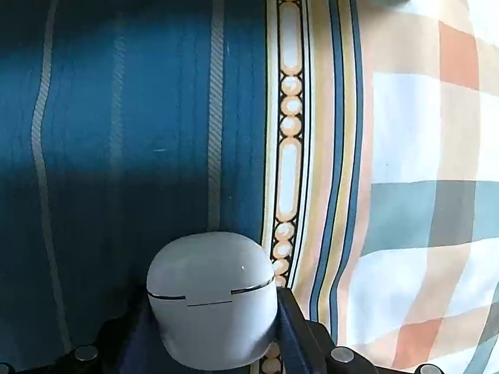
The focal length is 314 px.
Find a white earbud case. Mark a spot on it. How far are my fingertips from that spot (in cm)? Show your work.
Where the fingertips would meet: at (218, 294), depth ≈ 12.9 cm
White earbud case: at (213, 301), depth ≈ 9.4 cm
Forward = object depth − fingertip depth = 9.4 − 12.9 = -3.5 cm
Right of the fingertips ≈ -0.2 cm
Down from the fingertips ≈ -0.8 cm
Straight-line distance = √(forward² + right² + down²) = √((-3.5)² + (-0.2)² + (-0.8)²) = 3.6 cm
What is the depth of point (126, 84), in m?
0.098
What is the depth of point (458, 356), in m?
0.146
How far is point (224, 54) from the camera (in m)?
0.097
